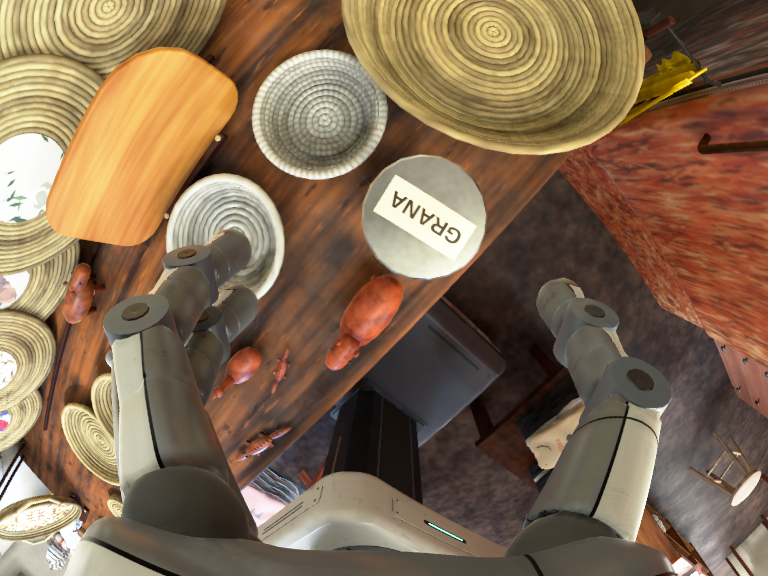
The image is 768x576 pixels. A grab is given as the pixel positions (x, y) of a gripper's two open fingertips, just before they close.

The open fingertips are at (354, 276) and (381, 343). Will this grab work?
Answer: Yes

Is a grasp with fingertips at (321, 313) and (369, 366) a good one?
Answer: Yes

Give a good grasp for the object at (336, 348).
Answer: [[335, 299], [390, 342]]

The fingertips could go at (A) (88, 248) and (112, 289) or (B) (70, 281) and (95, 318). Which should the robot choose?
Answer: B

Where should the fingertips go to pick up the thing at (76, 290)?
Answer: [[68, 276], [92, 315]]

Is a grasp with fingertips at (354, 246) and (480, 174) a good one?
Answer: Yes

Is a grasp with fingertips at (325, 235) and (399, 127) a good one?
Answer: No

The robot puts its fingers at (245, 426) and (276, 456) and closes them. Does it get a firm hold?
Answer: Yes

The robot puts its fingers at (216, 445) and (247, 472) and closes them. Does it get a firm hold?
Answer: No

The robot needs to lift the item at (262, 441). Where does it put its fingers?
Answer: [[250, 430], [273, 452]]

